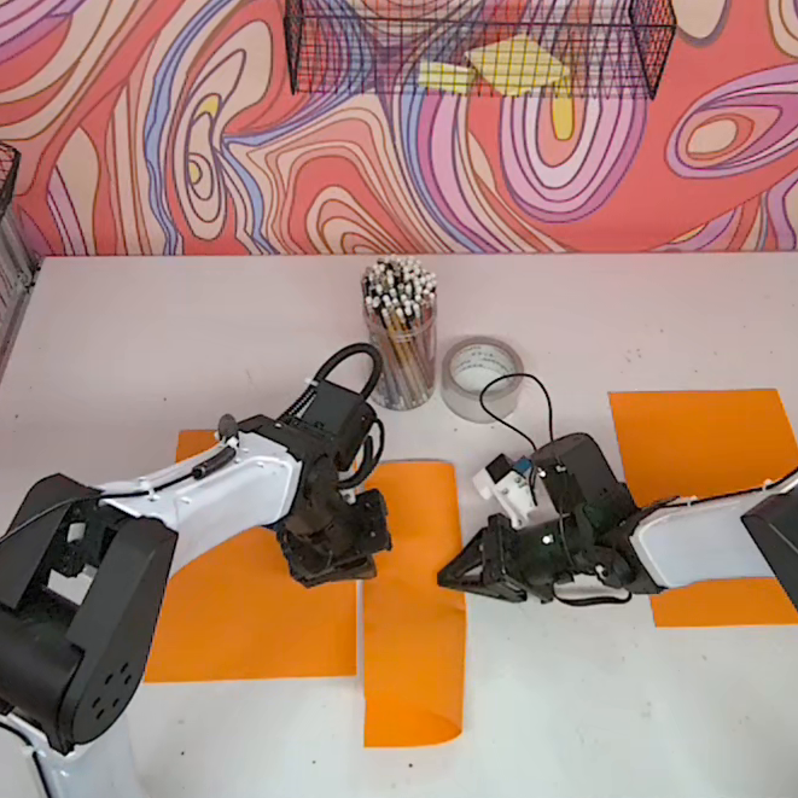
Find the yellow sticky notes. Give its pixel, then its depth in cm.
(516, 62), 93.3 cm
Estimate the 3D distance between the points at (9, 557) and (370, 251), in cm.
81.6
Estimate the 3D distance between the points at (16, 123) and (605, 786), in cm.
99.5
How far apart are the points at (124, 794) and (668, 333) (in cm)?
82.4
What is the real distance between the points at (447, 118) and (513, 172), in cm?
12.0
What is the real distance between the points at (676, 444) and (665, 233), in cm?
35.1
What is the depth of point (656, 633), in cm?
91.2
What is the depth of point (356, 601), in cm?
91.4
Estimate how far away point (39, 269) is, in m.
1.236
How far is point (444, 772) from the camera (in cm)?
82.2
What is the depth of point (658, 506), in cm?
74.5
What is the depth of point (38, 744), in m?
0.522
